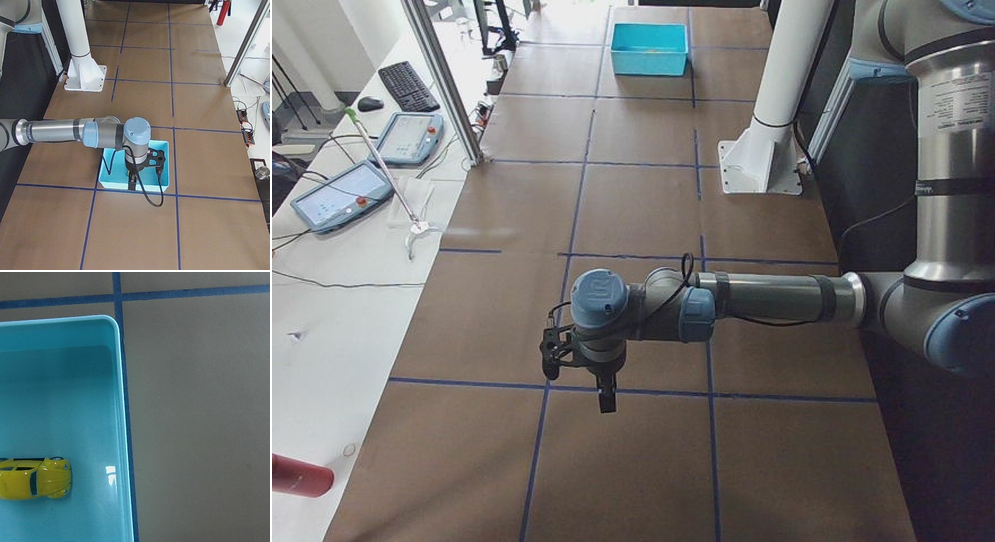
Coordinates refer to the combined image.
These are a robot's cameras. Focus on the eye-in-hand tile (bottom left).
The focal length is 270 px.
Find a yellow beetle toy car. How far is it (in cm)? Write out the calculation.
Pixel: (28, 478)
Opposite edges: (26, 459), (27, 499)
Apparent size = √((27 − 26)² + (499 − 459)²) = 40 px
Actual size ≈ 5.0 cm
Depth = focal length × actual size ÷ apparent size = 270 × 5.0 ÷ 40 = 33.8 cm
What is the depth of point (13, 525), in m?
0.355
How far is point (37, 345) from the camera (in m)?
0.333
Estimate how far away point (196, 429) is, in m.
0.360
